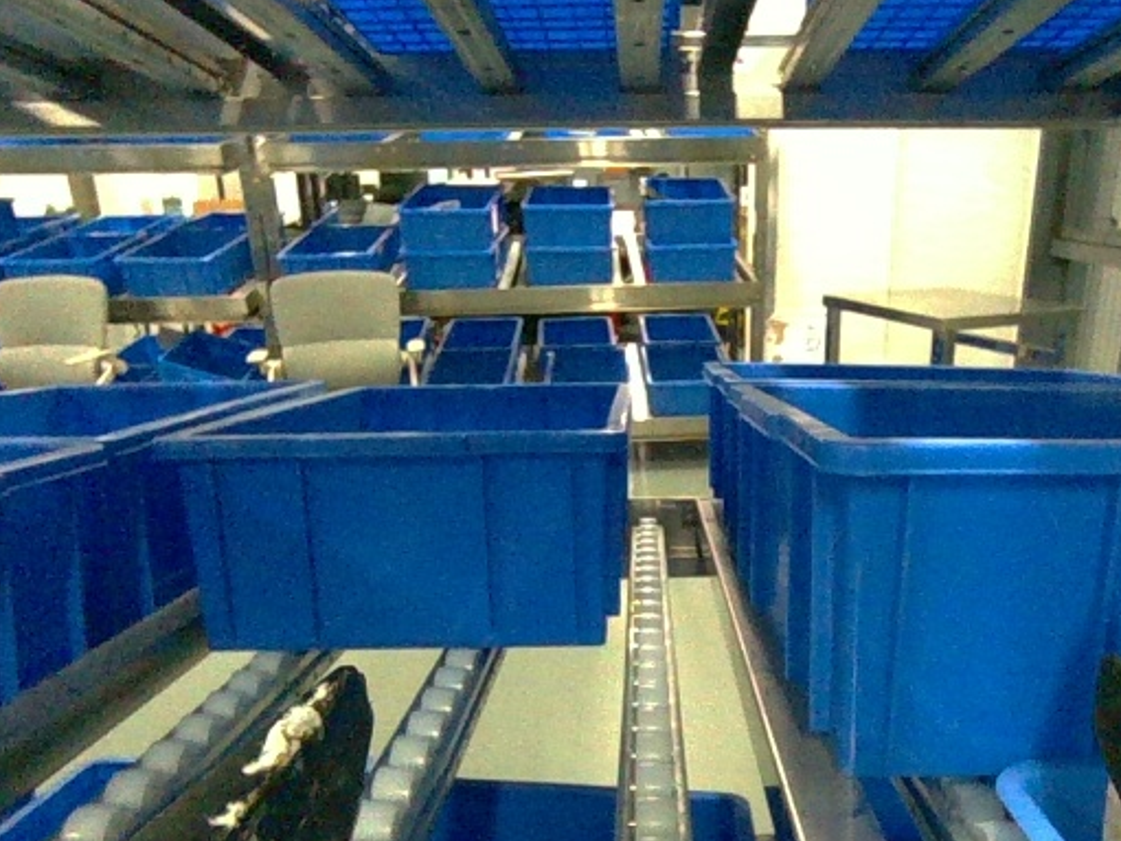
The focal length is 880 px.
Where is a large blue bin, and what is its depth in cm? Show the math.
Location: (453, 517)
Edges: (191, 523), (623, 513)
Size in pixels = sqrt((623 - 191)^2 + (523 - 513)^2) = 432 px
True size: about 32.3 cm
Distance from the camera = focal length * true size / size in pixels = 880 * 32.3 / 432 = 65.8 cm
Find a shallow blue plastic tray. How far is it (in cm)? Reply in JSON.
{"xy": [14, 495], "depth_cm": 54.5}
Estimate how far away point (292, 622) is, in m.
0.676
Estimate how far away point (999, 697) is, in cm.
43.2
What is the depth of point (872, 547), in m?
0.411
